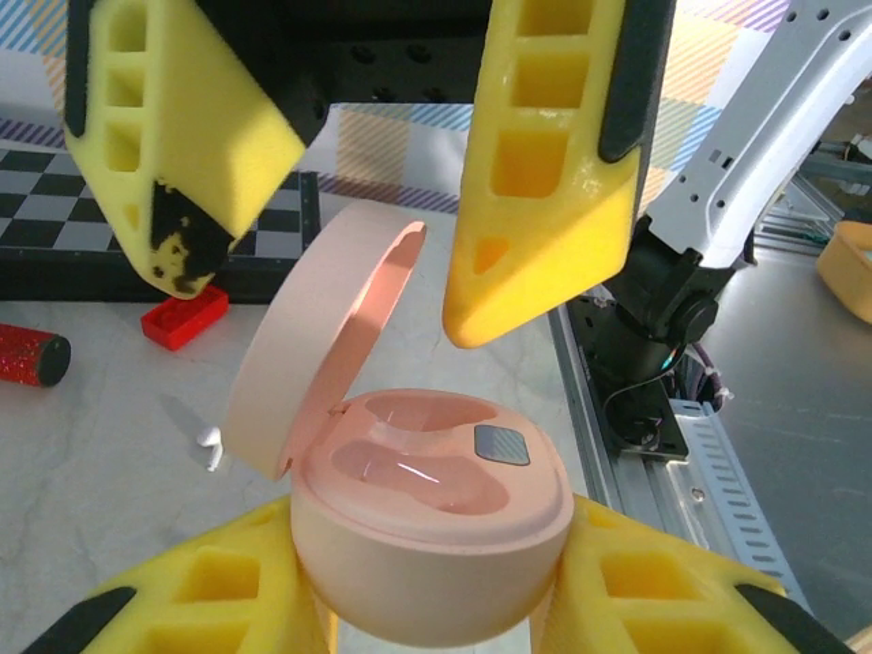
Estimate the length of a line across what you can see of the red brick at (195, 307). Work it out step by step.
Real size ≈ 6.7 cm
Opposite edges: (152, 338), (221, 290)
Size in pixels = sqrt((221 - 152)^2 + (338 - 290)^2) = 84 px
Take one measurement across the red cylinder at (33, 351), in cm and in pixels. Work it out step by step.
Real size ≈ 3.9 cm
Opposite edges: (29, 385), (37, 330)
Size in pixels = sqrt((37 - 29)^2 + (385 - 330)^2) = 56 px
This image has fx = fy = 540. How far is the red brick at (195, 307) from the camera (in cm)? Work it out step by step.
Depth = focal length * real size / size in pixels = 540 * 6.7 / 84 = 43.1 cm
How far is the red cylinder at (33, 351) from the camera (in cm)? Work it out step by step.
Depth = focal length * real size / size in pixels = 540 * 3.9 / 56 = 37.6 cm
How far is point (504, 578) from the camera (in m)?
0.06
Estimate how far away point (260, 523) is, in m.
0.07
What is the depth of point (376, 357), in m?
0.46
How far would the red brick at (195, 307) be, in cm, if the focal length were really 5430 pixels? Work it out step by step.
Depth = focal length * real size / size in pixels = 5430 * 6.7 / 84 = 433.1 cm
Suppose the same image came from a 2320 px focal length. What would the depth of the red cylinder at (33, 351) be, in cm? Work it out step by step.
Depth = focal length * real size / size in pixels = 2320 * 3.9 / 56 = 161.6 cm
